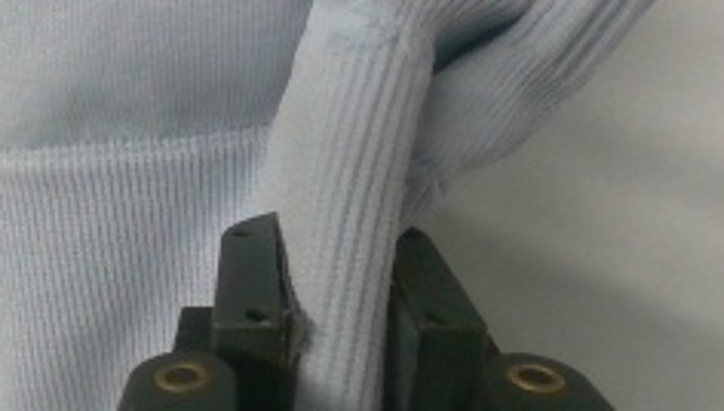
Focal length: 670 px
**Question:** Could you check which is nearer to the camera, the hem at (65,161) or pixel (516,320)?
A: the hem at (65,161)
B: pixel (516,320)
**Answer:** A

**Question:** how far away is pixel (566,50) from the hem at (65,161)
A: 37 mm
B: 17 mm
C: 79 mm
D: 169 mm
**Answer:** C

**Question:** Can you tell how far pixel (335,391) is from the camera?
A: 39 mm
B: 81 mm
C: 19 mm
D: 9 mm
**Answer:** B

**Question:** What is the depth value of pixel (274,105)?
A: 64 mm
B: 114 mm
C: 205 mm
**Answer:** B

**Question:** Distance between pixel (274,105) and pixel (26,62) please
A: 42 mm
B: 19 mm
**Answer:** A

**Question:** Tell me the distance from the camera to pixel (510,173).
A: 641 mm
B: 240 mm
C: 392 mm
D: 147 mm
**Answer:** B

